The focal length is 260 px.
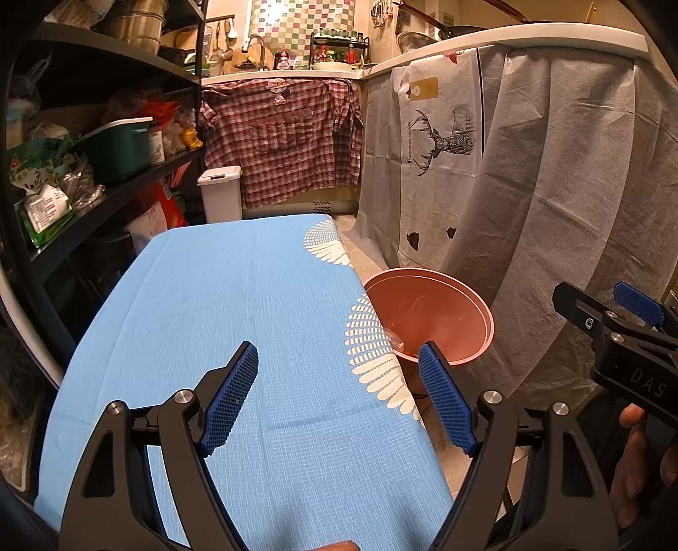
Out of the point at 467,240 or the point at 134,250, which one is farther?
the point at 134,250

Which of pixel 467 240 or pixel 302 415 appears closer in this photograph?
pixel 302 415

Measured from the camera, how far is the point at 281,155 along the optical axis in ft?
3.929

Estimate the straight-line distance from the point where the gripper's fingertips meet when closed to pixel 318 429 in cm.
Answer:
14.3

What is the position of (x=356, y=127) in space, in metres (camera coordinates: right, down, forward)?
(0.087, -0.753, 1.173)

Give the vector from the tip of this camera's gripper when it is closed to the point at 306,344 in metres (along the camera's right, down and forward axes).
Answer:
(-0.040, 0.049, 0.180)

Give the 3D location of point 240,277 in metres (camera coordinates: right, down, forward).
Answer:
(-0.168, 0.003, 0.420)

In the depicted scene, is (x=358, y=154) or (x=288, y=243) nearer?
(x=288, y=243)

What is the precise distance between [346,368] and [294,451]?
114 mm

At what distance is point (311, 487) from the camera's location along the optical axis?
16.8 centimetres

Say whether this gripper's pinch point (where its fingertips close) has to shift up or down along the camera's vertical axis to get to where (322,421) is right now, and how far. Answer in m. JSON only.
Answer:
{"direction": "down", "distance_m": 0.106}

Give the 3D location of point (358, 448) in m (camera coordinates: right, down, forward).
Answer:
(0.018, 0.159, 0.203)

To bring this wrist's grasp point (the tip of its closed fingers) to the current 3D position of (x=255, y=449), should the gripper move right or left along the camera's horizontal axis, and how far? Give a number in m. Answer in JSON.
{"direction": "left", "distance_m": 0.077}

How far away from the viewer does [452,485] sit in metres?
0.379

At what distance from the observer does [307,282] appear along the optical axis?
419mm

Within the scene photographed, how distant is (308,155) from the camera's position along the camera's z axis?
1.232m

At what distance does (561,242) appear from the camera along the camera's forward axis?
0.305 meters

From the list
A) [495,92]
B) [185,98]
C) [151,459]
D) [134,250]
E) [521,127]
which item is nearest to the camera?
[151,459]

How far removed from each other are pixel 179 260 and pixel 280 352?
1.066ft

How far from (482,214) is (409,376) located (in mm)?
333

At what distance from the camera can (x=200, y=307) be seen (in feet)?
1.151

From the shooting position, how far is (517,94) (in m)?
0.306

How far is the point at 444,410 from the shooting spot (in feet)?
0.269

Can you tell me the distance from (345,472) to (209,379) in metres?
0.176

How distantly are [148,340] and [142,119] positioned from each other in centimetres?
63.0

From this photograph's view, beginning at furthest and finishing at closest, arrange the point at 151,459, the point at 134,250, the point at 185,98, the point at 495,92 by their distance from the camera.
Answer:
the point at 185,98 > the point at 134,250 > the point at 495,92 > the point at 151,459

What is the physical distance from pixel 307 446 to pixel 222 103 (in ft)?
4.454
